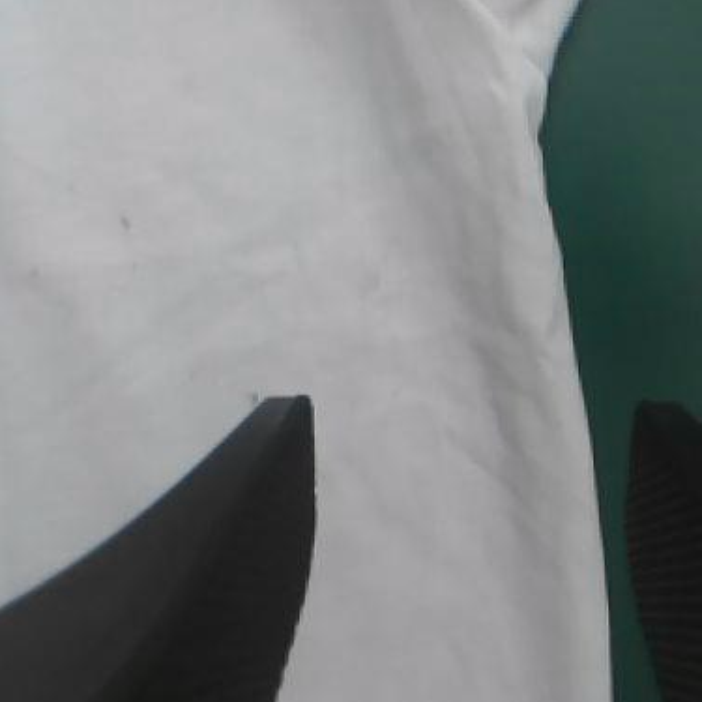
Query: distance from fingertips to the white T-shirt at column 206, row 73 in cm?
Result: 14.4
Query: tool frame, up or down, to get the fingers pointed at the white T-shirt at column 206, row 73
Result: up
